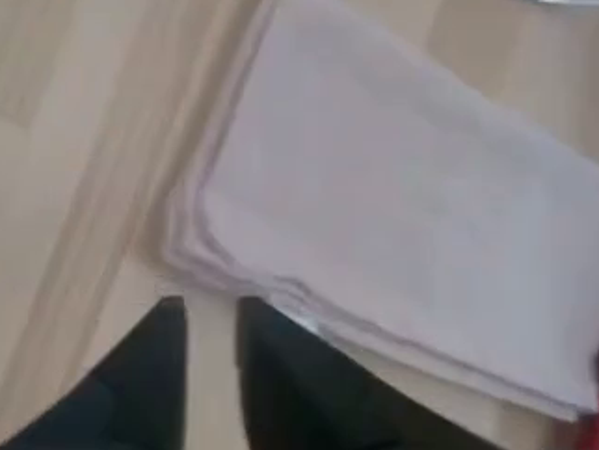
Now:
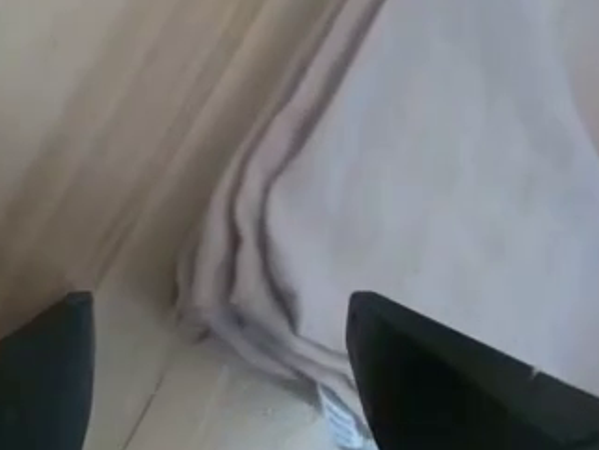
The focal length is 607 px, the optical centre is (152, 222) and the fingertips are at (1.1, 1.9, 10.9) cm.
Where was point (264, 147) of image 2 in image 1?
[193, 168]
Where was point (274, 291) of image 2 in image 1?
[205, 241]
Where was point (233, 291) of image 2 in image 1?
[182, 244]
